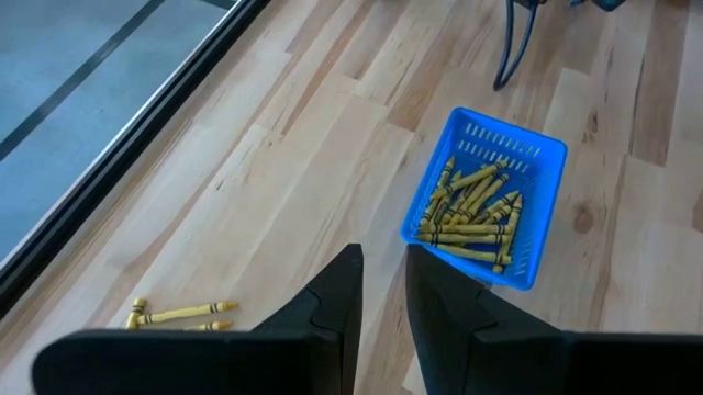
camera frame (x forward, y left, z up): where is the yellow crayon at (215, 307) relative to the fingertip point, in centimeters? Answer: (22.2, 13.9, -8.1)
